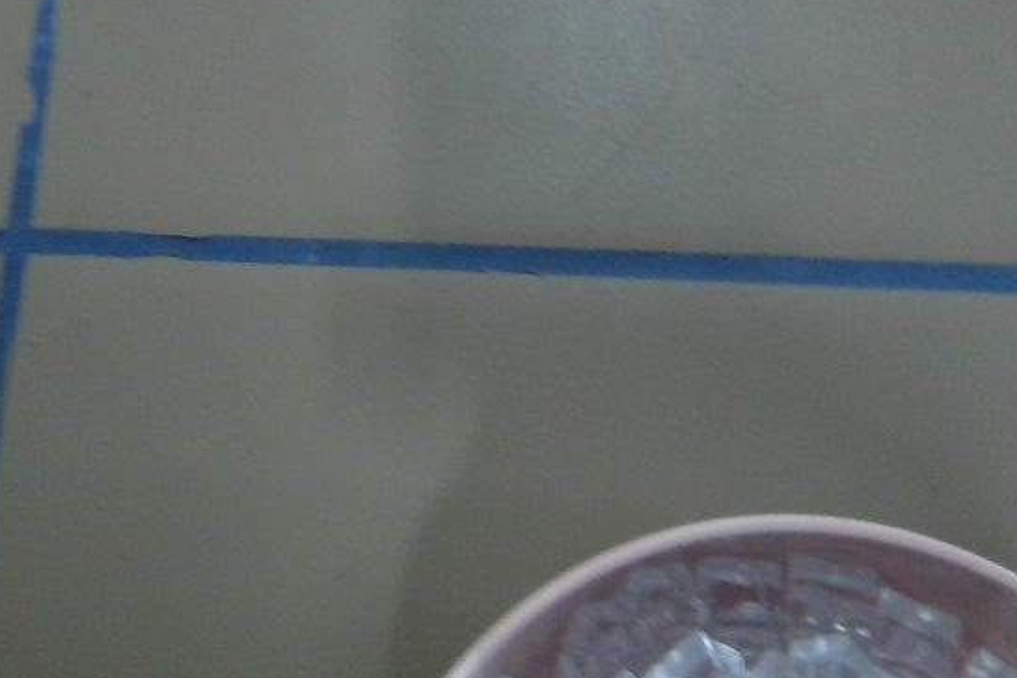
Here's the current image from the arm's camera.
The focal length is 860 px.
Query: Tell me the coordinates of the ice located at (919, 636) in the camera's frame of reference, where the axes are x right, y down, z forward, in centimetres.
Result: (11.0, 8.8, 22.5)
